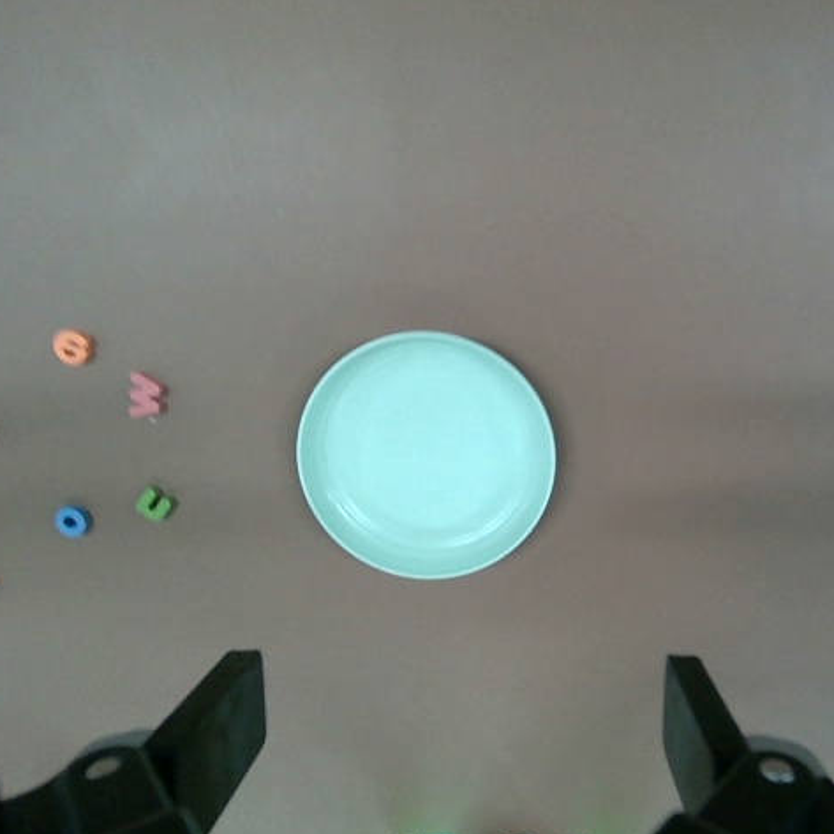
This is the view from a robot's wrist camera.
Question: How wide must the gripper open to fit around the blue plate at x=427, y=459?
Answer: 0.199 m

